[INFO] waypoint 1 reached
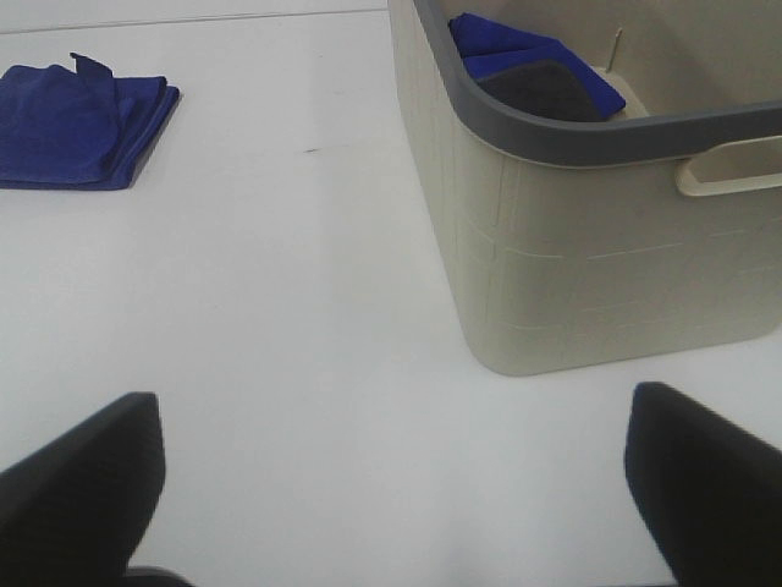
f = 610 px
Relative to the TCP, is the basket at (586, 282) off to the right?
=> Yes.
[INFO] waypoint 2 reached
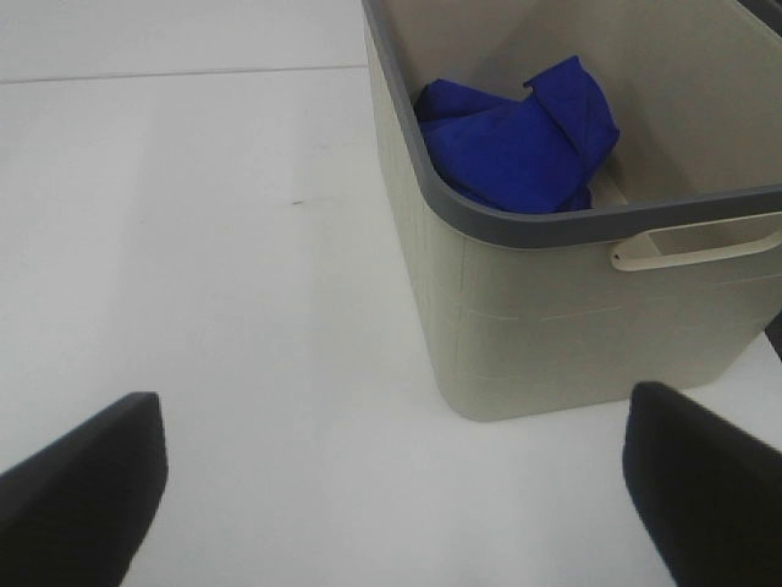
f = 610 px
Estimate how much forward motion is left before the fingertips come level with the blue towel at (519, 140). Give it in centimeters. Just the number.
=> 39.0
